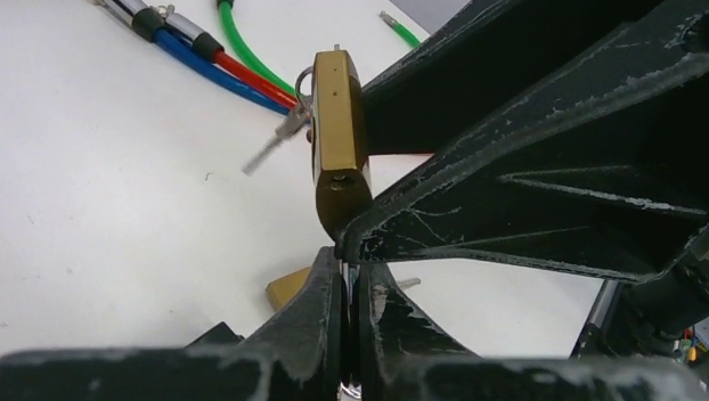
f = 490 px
Measured from the camera, the padlock at x=336, y=137 is 97 mm away.
The z-distance from the camera to the keys at x=275, y=142 is 428 mm.
Comparing how far the spot at x=324, y=132 and the spot at x=242, y=309 are from the camera, the farther is the spot at x=242, y=309.
The distance from the keys at x=275, y=142 to the spot at x=32, y=9 is 237 mm.
In the depth comparison of the spot at x=535, y=189 and the spot at x=82, y=294, the closer one is the spot at x=535, y=189.
The spot at x=130, y=327 has a depth from the camera of 285 mm.
Weighing the spot at x=32, y=9 against the spot at x=674, y=209 for camera distance, the nearer is the spot at x=674, y=209.
